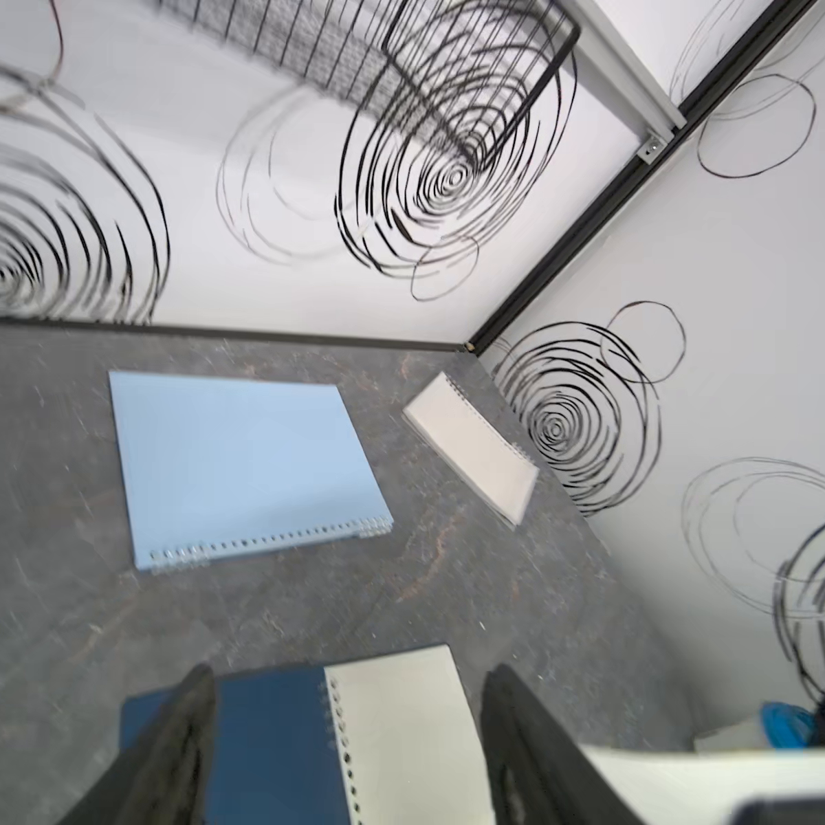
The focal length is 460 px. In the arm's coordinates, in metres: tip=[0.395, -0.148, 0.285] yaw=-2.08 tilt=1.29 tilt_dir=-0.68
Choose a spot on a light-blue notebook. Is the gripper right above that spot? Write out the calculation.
Light-blue notebook: at (240, 456)
Spot straight below the gripper: (116, 821)
Offset right in the picture ≈ 0.028 m
Offset up in the picture ≈ 0.264 m
Picture right, in the arm's axes = (cos(yaw), sin(yaw)) = (cos(-2.08), sin(-2.08)) = (-0.487, -0.873)
Picture up, in the arm's axes = (-sin(yaw), cos(yaw)) = (0.873, -0.487)
Move = offset right × picture right + offset up × picture up = 0.028 × (-0.487, -0.873) + 0.264 × (0.873, -0.487) = (0.217, -0.153) m
New position = tip + move = (0.395, -0.148) + (0.217, -0.153) = (0.612, -0.301) m
Distance to move = √(0.217² + (-0.153)²) = 0.266 m
Lined up (within 0.02 m)? 0.266 ≥ 0.02, so no
